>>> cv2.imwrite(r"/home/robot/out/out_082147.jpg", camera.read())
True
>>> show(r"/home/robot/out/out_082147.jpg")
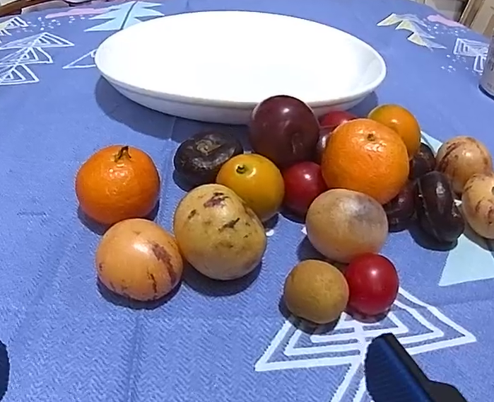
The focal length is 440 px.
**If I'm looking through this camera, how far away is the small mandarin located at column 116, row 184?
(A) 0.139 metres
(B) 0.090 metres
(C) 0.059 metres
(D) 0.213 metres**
(D)

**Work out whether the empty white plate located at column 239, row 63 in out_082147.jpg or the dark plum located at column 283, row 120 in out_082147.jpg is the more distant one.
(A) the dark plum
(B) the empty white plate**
(B)

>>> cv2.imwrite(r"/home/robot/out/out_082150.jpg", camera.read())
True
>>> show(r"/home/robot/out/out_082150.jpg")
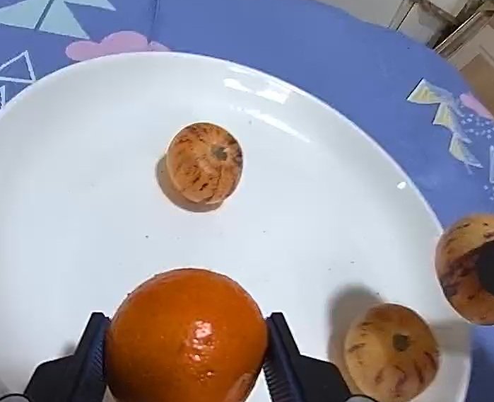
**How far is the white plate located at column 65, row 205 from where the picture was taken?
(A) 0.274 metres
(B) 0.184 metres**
(B)

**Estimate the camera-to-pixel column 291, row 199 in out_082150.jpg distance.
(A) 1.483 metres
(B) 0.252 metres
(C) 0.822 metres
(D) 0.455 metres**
(B)

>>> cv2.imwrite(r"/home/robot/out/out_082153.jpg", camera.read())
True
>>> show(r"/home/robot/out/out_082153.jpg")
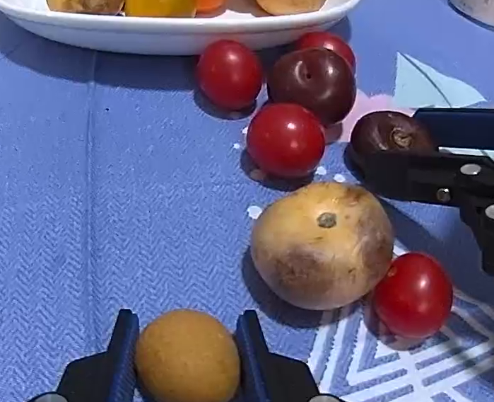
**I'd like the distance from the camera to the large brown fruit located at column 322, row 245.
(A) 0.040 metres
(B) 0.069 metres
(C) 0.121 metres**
(C)

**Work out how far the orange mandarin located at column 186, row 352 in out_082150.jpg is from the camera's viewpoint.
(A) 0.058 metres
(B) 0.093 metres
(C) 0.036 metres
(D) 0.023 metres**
(B)

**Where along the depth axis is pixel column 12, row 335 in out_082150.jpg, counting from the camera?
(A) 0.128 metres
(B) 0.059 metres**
(A)

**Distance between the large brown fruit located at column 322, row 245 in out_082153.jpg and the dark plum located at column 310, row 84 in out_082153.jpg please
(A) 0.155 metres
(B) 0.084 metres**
(B)

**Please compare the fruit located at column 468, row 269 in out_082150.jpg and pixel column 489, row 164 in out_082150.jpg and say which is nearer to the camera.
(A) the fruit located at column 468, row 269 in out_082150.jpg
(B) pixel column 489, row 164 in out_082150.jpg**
(A)

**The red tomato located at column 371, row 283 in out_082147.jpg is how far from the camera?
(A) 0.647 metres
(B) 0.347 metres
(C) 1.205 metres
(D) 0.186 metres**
(D)

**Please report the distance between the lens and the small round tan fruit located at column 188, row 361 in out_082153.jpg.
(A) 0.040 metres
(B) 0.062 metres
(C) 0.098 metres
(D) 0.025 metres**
(C)

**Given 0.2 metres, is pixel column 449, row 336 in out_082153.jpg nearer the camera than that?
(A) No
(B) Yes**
(B)

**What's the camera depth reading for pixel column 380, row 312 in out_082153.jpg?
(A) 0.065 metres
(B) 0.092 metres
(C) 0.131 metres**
(C)

